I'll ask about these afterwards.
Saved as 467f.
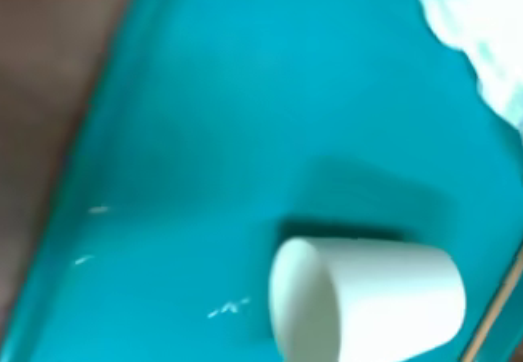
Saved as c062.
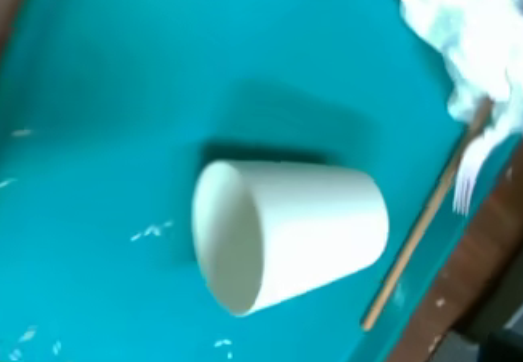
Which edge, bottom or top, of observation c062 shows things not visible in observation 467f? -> bottom
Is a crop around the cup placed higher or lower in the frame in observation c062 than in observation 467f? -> higher
